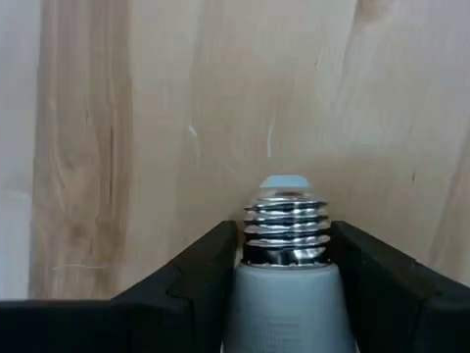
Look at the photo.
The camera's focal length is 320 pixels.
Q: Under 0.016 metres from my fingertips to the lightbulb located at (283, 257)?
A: no
